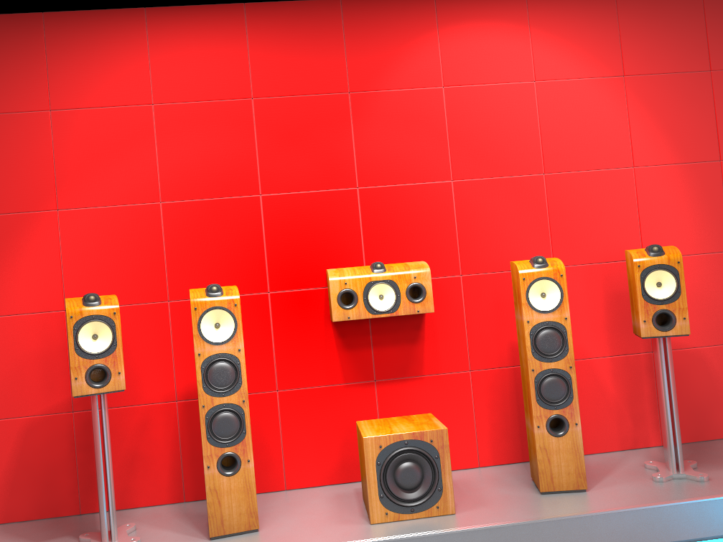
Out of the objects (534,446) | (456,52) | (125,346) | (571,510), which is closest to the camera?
(571,510)

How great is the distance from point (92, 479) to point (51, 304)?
0.88m

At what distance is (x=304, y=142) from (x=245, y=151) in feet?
1.00

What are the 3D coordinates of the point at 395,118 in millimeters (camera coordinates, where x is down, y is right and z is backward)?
(-799, 180, -3331)

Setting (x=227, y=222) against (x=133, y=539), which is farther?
(x=227, y=222)

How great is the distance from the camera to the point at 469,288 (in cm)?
333

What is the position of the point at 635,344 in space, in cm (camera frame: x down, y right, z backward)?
(39, 146, -339)

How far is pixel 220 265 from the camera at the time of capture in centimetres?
322

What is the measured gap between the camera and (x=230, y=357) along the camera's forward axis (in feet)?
8.76

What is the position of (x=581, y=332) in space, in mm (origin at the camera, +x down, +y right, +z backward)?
(327, 1168, -3370)

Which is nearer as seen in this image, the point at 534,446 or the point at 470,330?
the point at 534,446

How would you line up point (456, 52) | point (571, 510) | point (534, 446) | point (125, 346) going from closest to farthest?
1. point (571, 510)
2. point (534, 446)
3. point (125, 346)
4. point (456, 52)

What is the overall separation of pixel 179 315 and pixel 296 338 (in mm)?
592

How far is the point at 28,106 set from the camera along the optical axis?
3.17m

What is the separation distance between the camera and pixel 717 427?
342cm

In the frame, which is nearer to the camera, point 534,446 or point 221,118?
point 534,446

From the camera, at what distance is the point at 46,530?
2.93 meters

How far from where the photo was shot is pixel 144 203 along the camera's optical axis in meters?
3.20

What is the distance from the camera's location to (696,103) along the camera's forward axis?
11.4 ft

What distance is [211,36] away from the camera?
10.7 feet

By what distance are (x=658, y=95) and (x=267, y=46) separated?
6.94ft

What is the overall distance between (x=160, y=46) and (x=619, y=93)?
7.98ft

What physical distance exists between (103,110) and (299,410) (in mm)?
1800
